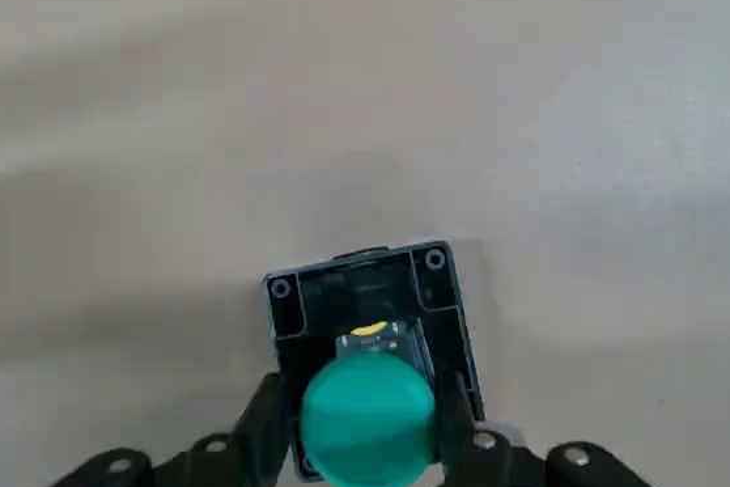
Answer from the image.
Quick one: fingertip distance to the green button seen at column 368, row 424, in inches? Approx. 0.6 inches.
